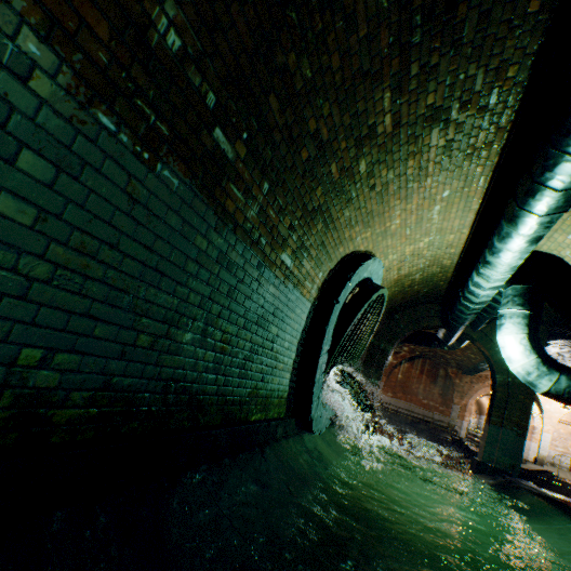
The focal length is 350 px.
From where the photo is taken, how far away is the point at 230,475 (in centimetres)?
285

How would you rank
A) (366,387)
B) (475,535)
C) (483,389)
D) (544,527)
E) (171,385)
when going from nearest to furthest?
(171,385) < (475,535) < (544,527) < (366,387) < (483,389)

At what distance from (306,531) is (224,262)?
2375 mm

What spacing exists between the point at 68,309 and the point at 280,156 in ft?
6.93

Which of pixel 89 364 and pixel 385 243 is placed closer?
pixel 89 364

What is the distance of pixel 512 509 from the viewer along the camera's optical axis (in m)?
6.44

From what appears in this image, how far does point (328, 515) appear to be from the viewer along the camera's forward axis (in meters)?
3.37

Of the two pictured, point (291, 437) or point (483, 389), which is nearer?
point (291, 437)

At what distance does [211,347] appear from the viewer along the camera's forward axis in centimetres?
278

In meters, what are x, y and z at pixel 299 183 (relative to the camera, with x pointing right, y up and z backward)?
(0.12, 0.98, -3.45)

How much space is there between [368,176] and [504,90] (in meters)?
1.53

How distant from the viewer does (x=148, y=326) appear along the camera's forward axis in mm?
2072

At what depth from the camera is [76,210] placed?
1.52 m

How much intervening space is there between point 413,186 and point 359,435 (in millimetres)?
7077

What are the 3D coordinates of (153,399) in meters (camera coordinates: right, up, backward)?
(-0.90, -0.77, -2.24)

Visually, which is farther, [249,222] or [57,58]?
[249,222]

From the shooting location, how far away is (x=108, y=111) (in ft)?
5.15

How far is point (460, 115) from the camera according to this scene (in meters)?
4.12

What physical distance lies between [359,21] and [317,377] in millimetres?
4078

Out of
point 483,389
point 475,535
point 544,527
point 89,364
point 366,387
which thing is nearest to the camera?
point 89,364

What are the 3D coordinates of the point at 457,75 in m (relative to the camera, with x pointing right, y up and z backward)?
(1.68, 2.05, -3.63)

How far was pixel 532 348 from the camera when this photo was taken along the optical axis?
582 cm

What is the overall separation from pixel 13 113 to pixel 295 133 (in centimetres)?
221
